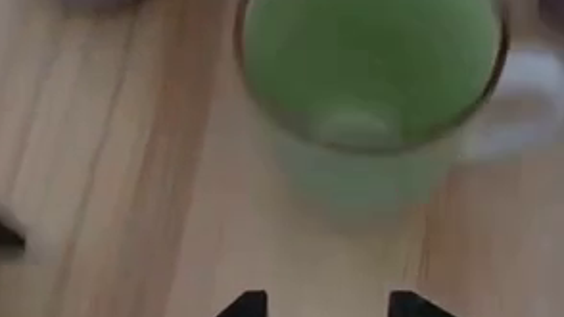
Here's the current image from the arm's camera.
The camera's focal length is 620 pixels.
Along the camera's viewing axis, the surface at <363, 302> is 27.0 cm out.
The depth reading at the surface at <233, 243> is 28.4 cm.
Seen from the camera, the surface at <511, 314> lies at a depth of 26.4 cm.
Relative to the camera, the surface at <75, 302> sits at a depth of 27.5 cm.
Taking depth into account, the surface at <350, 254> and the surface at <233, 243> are 5.4 cm apart.
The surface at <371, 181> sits 23.0 cm from the camera.
